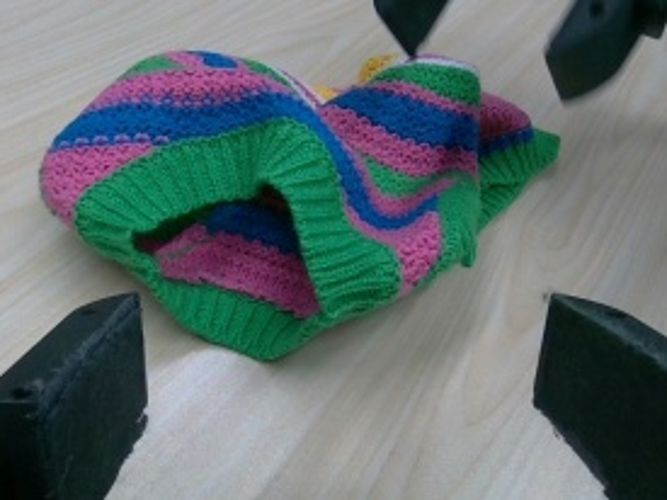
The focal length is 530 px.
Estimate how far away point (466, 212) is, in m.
0.167
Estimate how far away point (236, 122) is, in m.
0.160
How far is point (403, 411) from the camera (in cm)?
16.2
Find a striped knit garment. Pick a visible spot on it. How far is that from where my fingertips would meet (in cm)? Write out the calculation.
Where the fingertips would meet: pixel (340, 326), depth ≈ 11.4 cm
Striped knit garment: pixel (251, 188), depth ≈ 16.1 cm
Ahead = object depth - fingertip depth = 16.1 - 11.4 = 4.7 cm
Right of the fingertips ≈ -2.3 cm
Down from the fingertips ≈ -3.9 cm
Distance = √(ahead² + right² + down²) = √(4.7² + (-2.3)² + (-3.9)²) = 6.5 cm
